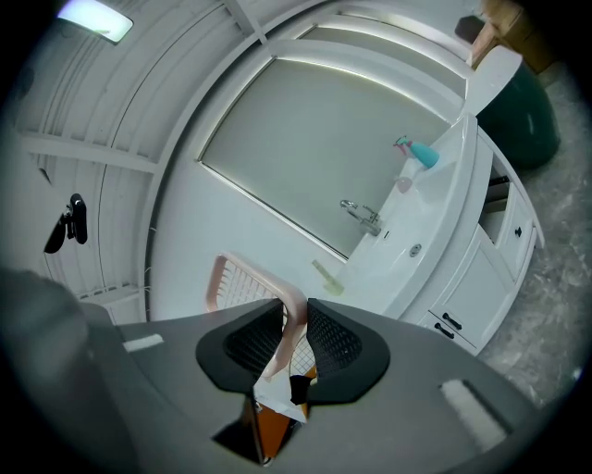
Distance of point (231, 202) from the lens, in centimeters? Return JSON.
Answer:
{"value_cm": 96.4}
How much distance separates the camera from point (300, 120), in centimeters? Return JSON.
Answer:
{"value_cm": 94.3}
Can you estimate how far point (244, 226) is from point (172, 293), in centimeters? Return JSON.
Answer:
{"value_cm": 148.0}
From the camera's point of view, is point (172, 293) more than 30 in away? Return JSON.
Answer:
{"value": true}
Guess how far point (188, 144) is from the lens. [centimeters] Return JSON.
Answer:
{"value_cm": 107.5}
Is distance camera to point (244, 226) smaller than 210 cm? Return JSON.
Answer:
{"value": true}
